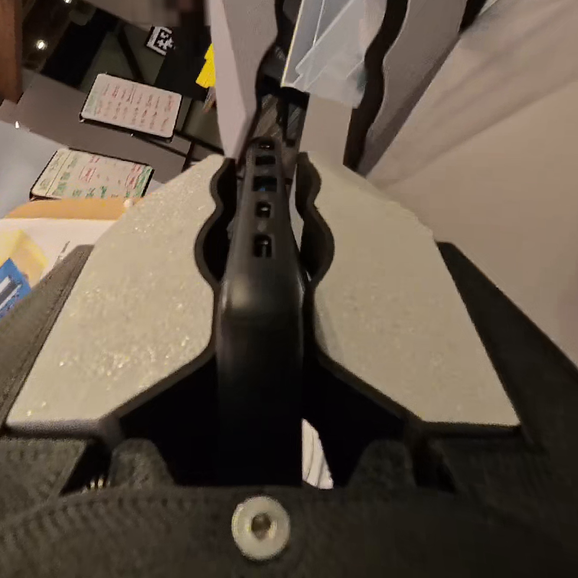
Operator: i need the depth for the surface at 516,443
I need it in centimeters.
Robot: Looking through the camera, the surface at 516,443 is about 6.7 centimeters away.
Operator: Length of the straight line joining the surface at 101,445 and the surface at 261,385? I need it in centimeters.
Robot: The direct distance between the surface at 101,445 and the surface at 261,385 works out to 2.2 centimeters.
Operator: Identify whichever of the surface at 570,327 and the surface at 101,445 lies farther from the camera.
Robot: Of the pair the surface at 570,327 and the surface at 101,445, the one farther out is the surface at 570,327.
Operator: Is the surface at 484,545 in front of the surface at 422,321, as seen from the camera? (Y/N)
Robot: Y
Operator: How far is it from the surface at 570,327 over to the surface at 516,443? I need it in centimeters.
Robot: From the surface at 570,327 to the surface at 516,443 it is 20.9 centimeters.
